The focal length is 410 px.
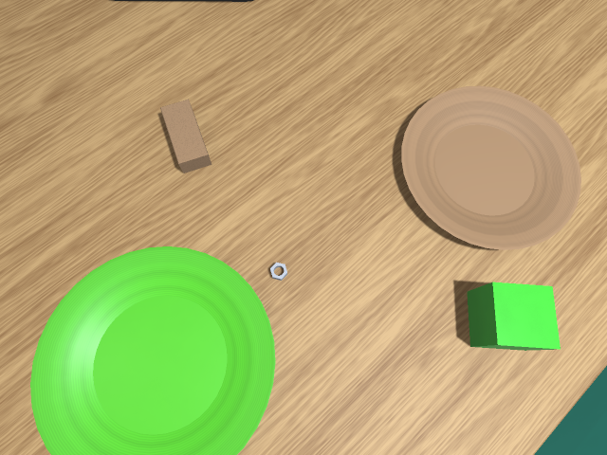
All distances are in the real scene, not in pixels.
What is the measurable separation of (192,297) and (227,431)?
13.0cm

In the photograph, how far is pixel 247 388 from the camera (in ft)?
1.249

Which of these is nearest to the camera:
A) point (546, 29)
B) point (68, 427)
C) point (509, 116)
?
point (68, 427)

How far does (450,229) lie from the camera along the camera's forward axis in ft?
1.413

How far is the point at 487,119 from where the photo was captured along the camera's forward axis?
1.606 feet

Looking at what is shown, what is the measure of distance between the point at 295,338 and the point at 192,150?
0.748 ft

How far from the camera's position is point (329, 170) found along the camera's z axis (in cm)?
46.8

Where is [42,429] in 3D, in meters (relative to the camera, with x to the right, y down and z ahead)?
(-0.229, 0.178, 0.356)

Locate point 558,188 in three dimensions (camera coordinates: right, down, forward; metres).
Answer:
(0.287, -0.044, 0.458)

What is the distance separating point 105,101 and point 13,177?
0.132 metres

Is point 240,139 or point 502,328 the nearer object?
point 502,328

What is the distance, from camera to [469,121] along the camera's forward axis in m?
0.489

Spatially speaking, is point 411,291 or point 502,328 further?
point 411,291

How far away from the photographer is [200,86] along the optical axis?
0.495 m

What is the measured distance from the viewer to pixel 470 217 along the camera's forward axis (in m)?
0.448

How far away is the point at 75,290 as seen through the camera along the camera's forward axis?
0.395 meters

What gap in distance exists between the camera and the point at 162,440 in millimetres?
371

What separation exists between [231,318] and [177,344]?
0.189 feet

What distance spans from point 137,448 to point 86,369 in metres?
0.089

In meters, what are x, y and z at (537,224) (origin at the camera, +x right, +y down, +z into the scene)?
(0.254, -0.004, 0.443)

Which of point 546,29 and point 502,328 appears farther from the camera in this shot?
point 546,29

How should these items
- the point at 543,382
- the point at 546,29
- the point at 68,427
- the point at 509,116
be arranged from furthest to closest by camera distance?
the point at 546,29, the point at 509,116, the point at 543,382, the point at 68,427

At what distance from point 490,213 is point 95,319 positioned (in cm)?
43.0
